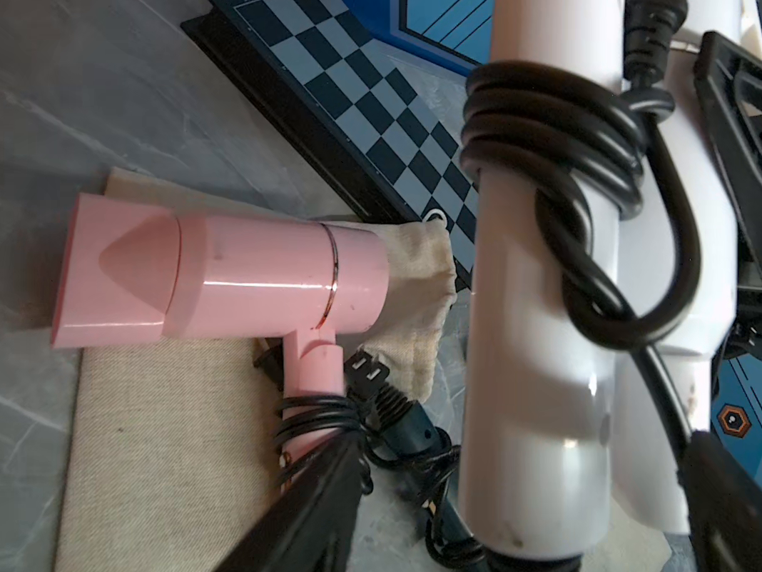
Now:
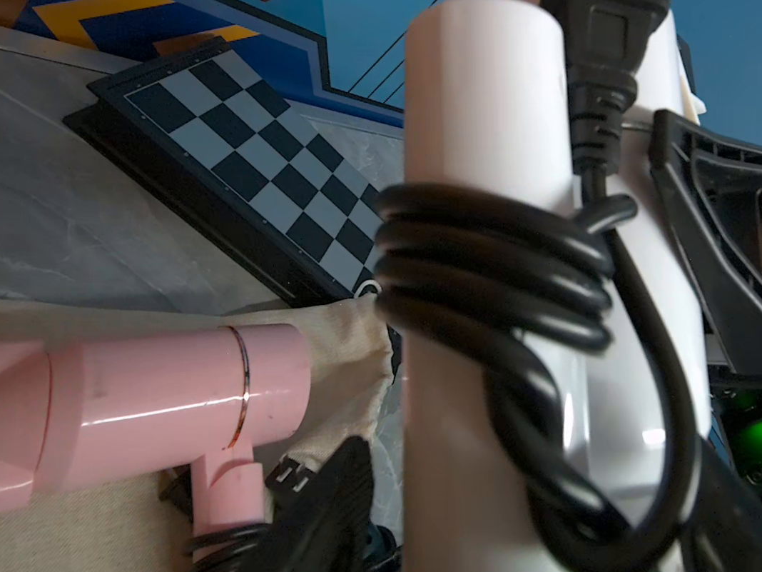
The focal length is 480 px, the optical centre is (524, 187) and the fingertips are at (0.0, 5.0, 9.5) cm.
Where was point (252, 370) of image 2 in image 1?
[340, 262]
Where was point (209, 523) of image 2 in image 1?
[298, 388]
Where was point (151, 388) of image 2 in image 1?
[259, 261]
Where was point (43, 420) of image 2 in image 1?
[173, 272]
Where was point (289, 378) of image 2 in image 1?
[370, 277]
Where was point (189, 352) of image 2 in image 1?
[289, 237]
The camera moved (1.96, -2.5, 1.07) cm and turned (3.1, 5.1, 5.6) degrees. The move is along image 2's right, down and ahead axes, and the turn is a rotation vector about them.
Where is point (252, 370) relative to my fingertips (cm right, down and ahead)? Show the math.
Same point in image 1: (340, 262)
Lens distortion: small, but non-square pixels can throw off triangulation
Depth by eye ≈ 27.0 cm
Right of the camera ≈ -15.3 cm
Down from the camera ≈ 9.6 cm
Offset = (right, down, depth) - fingertips = (-15.3, 9.6, 27.0) - (0.0, 5.0, 9.5) = (-15.3, 4.6, 17.5) cm
Is that point where the fingertips would close? no
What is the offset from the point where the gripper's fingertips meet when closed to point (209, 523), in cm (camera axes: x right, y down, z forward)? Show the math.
Same point in image 1: (298, 388)
Lens distortion: small, but non-square pixels can throw off triangulation
Depth by eye ≈ 24.1 cm
Right of the camera ≈ -15.8 cm
Down from the camera ≈ 15.9 cm
Offset = (right, down, depth) - fingertips = (-15.8, 15.9, 24.1) - (0.0, 5.0, 9.5) = (-15.8, 10.9, 14.6) cm
Is that point where the fingertips would close? no
